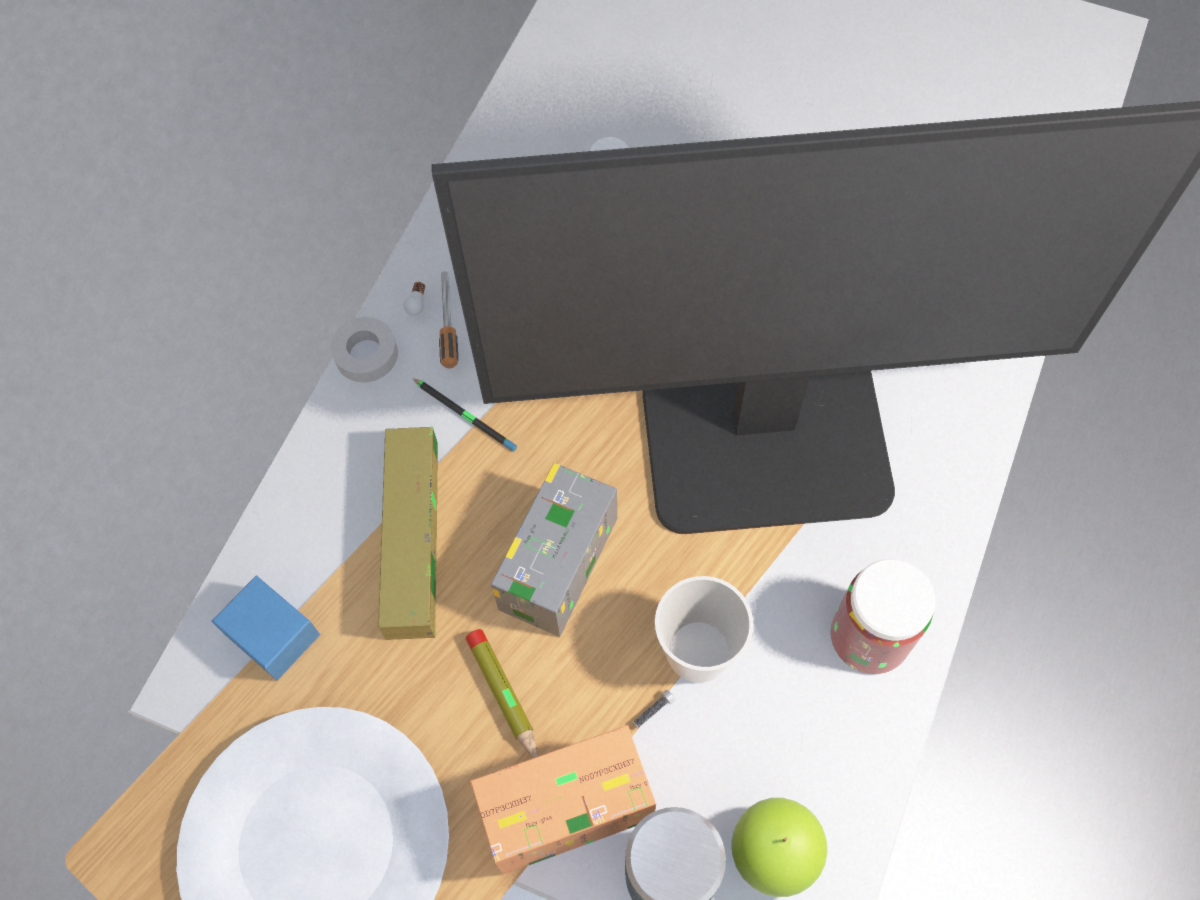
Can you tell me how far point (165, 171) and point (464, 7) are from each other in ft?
2.02

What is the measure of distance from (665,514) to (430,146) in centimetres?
123.5

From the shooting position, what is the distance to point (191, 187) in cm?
214.9

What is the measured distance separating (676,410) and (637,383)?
0.497 feet

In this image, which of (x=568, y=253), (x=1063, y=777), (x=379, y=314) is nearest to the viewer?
(x=568, y=253)

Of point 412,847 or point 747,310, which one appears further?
point 412,847

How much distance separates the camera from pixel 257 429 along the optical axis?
1.95m

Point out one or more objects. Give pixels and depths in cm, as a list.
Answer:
- cup (703,627): 110.6 cm
- pen (466,415): 119.4 cm

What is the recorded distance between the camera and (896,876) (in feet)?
5.43

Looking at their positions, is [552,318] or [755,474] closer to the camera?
[552,318]

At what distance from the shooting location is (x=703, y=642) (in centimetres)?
110.0

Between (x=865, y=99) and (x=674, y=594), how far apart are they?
24.70 inches

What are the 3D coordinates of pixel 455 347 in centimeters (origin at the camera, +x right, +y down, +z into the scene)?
(-14.0, -9.9, 122.1)

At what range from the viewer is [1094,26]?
4.567 ft

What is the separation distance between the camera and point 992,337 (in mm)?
1026

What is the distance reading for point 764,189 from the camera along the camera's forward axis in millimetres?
817

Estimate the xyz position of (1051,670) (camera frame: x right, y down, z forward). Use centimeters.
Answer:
(63.3, 30.9, 176.8)

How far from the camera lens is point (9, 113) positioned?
2.22 m
